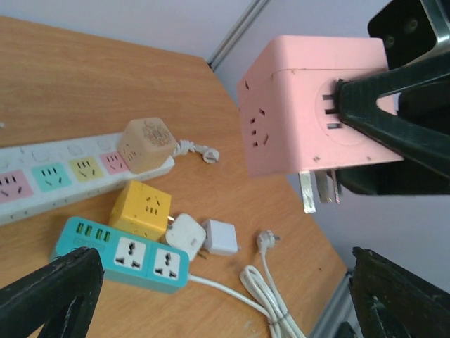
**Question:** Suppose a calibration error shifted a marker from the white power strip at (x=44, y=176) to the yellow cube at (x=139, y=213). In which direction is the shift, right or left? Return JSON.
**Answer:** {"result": "right"}

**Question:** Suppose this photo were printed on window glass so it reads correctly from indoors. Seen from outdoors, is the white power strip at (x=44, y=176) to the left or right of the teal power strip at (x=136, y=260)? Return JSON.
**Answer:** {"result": "right"}

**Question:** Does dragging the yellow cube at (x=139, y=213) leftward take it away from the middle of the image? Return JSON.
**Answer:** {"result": "yes"}

